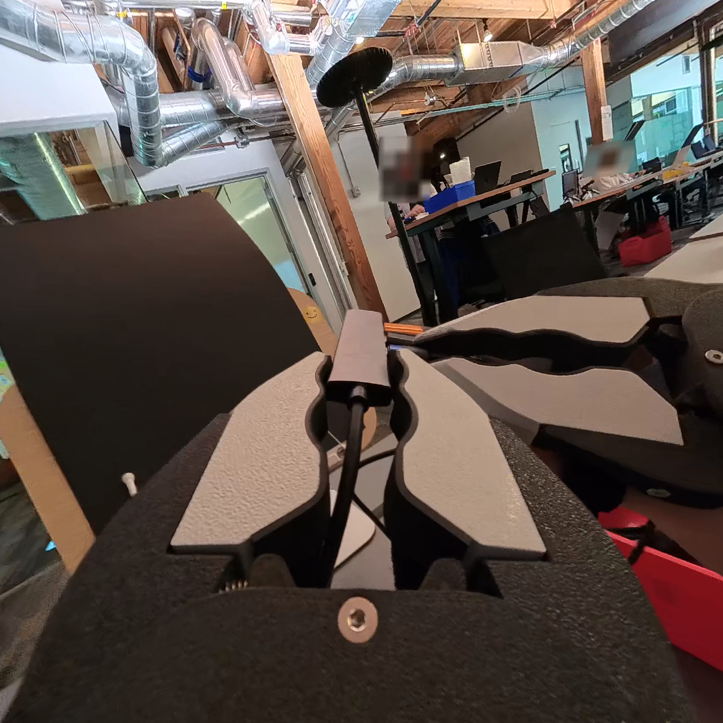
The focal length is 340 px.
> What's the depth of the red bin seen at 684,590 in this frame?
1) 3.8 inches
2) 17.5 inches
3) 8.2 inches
3)
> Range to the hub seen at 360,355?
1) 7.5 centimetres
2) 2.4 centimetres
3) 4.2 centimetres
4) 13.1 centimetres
4)
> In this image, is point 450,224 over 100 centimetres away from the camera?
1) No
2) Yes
2)
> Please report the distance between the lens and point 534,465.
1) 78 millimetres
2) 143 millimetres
1)
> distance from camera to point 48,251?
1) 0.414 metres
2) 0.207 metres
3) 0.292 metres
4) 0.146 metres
1)
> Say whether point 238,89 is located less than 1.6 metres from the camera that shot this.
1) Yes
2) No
2)
